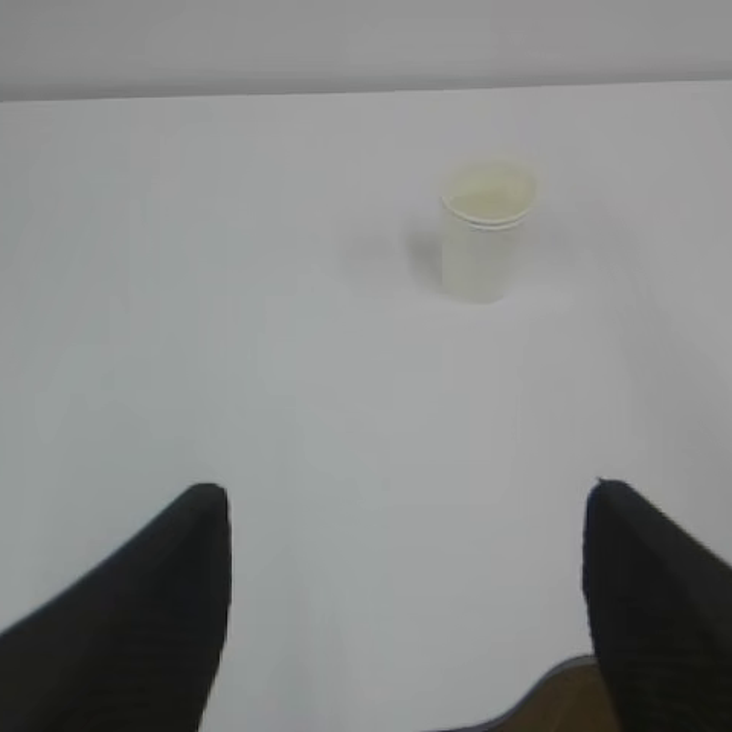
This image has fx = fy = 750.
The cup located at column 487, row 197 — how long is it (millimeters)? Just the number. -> 99
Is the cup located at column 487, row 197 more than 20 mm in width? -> yes
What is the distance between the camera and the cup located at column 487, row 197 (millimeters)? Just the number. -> 532
